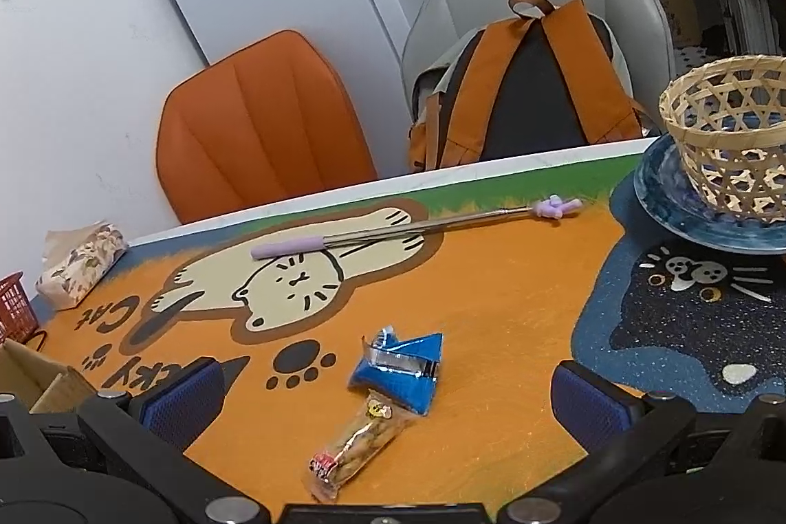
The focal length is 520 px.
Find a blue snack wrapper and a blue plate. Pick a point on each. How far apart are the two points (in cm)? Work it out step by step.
Blue snack wrapper: pixel (402, 370), depth ≈ 27.0 cm
Blue plate: pixel (662, 187), depth ≈ 28.9 cm
Gap in the image plane ≈ 19.4 cm
Depth gap = 28.9 − 27.0 = 1.9 cm
Distance = √(gap in the image plane² + depth gap²) = √(19.4² + 1.9²) = 19.5 cm
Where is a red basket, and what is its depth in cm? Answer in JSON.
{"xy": [1, 314], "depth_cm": 58.1}
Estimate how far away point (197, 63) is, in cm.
121.6
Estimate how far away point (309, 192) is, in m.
1.154
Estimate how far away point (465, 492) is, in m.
0.216
